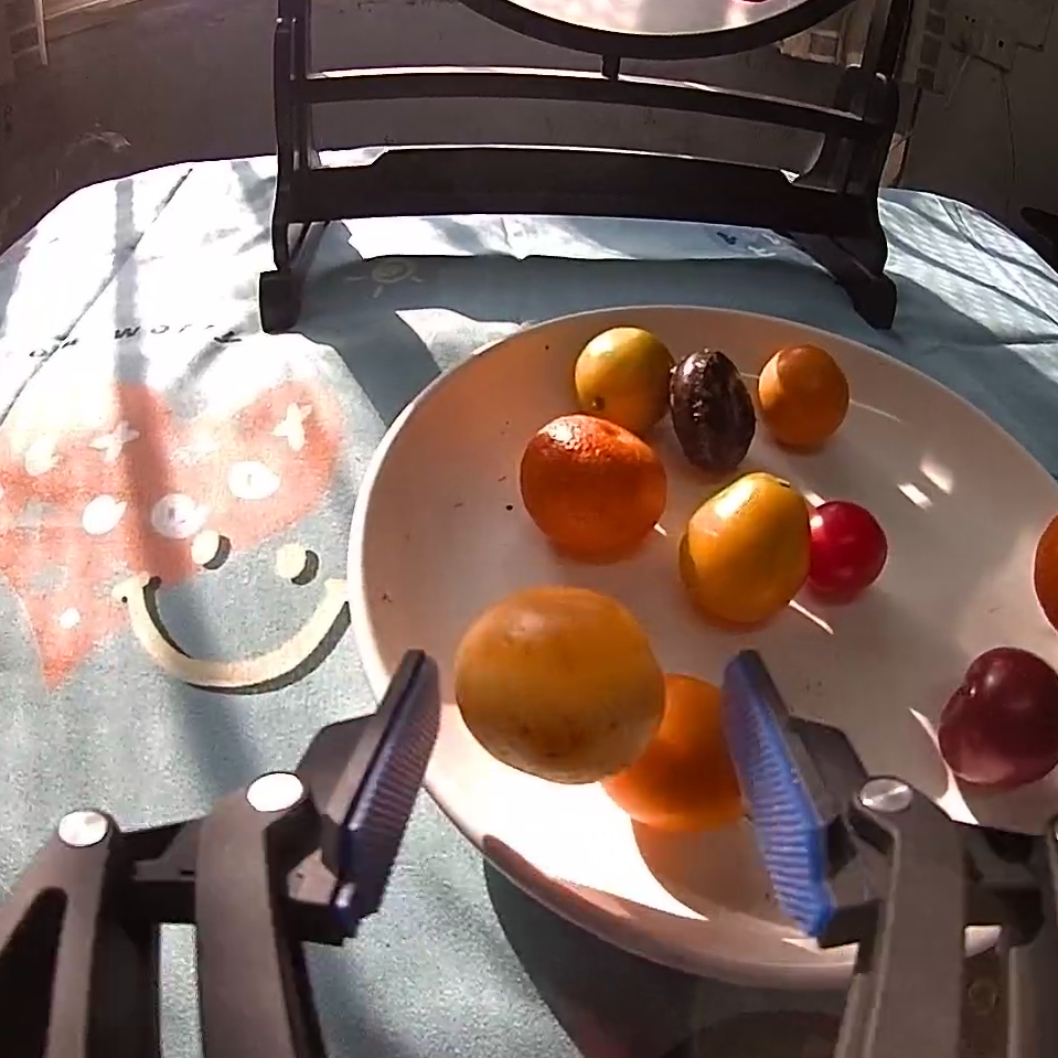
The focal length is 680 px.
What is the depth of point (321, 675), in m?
0.173
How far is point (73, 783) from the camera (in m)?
0.130
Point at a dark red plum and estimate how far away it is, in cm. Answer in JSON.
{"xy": [1005, 715], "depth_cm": 14.1}
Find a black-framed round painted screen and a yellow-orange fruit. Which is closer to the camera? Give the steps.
Black-framed round painted screen: pixel (578, 156), depth ≈ 35.0 cm
Yellow-orange fruit: pixel (559, 685), depth ≈ 9.7 cm
Compare the depths: 9.7 < 35.0
Closer to the camera: yellow-orange fruit
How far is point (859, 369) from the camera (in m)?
0.274
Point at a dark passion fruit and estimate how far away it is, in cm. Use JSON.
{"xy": [712, 421], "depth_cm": 22.5}
